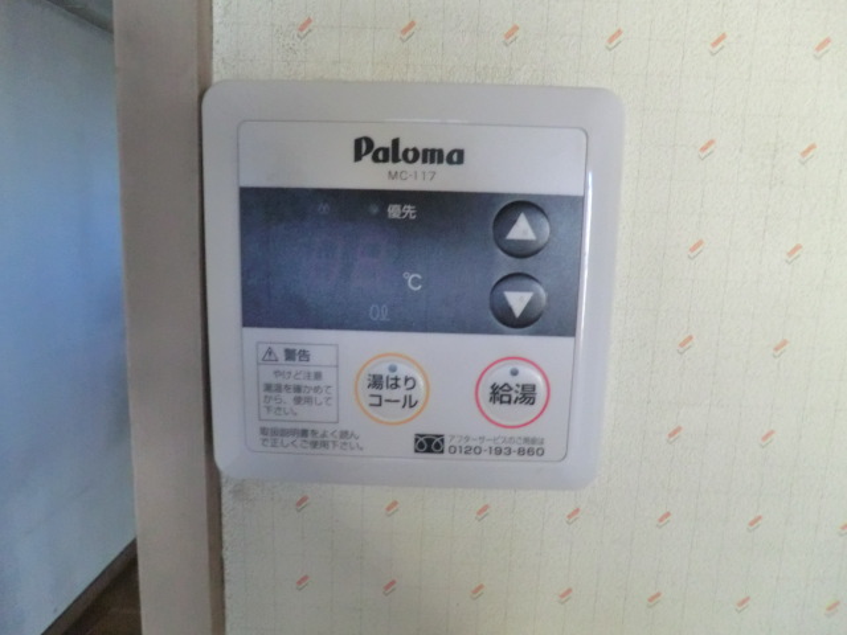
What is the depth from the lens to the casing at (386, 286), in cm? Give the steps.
Edge pixels: (206, 284), (612, 284)
True size across the view ≈ 11.8 cm
Size in the image = 612 - 206 = 406 px
Focal length ≈ 590 px
Distance from the camera = focal length * true size / size in the image = 590 * 11.8 / 406 = 17.1 cm
